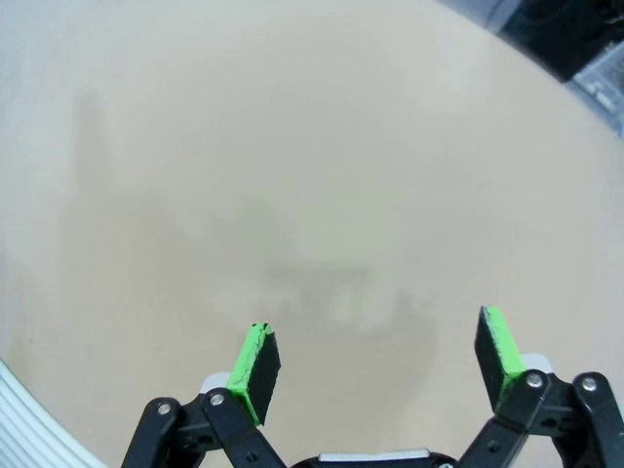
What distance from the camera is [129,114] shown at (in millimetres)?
294

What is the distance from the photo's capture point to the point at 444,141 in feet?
1.095

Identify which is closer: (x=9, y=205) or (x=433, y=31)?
(x=9, y=205)

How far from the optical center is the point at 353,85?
32.6cm

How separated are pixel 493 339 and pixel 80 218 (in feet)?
1.080

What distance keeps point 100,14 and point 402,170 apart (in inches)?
15.44

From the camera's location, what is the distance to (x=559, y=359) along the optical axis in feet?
1.078

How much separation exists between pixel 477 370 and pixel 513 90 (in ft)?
1.078

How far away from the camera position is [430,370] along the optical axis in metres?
0.306

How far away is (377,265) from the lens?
12.23 inches

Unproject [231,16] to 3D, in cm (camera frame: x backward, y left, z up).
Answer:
(-31.8, 8.7, 24.1)

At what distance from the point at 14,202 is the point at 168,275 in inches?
7.69

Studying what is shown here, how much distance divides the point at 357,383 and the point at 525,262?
0.721ft

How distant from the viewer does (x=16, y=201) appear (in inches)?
10.50

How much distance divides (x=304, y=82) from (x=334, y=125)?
5.4 cm

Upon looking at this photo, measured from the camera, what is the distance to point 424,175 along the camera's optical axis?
0.326 metres

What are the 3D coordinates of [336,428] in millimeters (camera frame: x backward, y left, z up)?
(-288, -22, -170)

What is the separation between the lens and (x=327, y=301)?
0.301 m

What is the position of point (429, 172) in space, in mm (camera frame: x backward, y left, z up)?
(-328, -114, 67)
